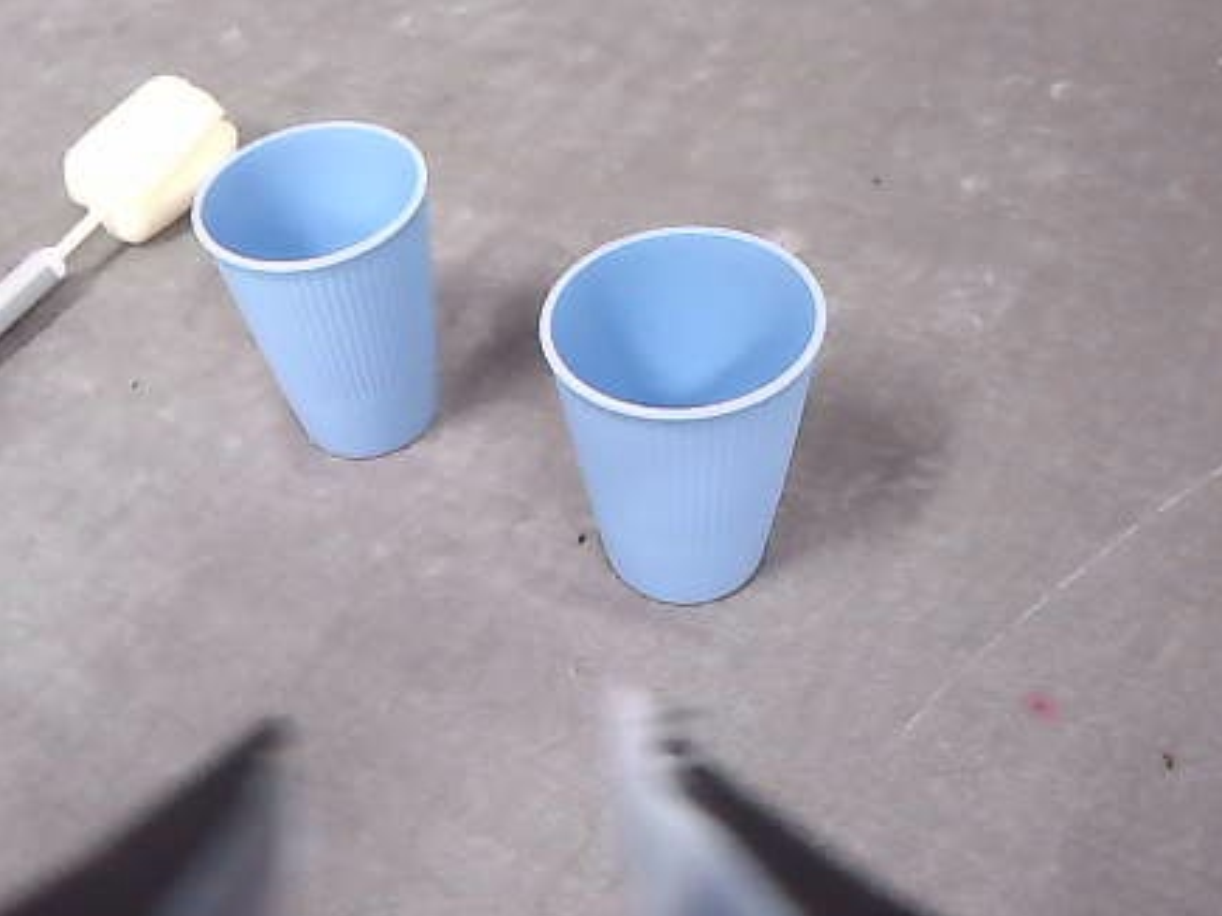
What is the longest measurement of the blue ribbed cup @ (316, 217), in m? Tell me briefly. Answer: 0.121 meters, roughly.
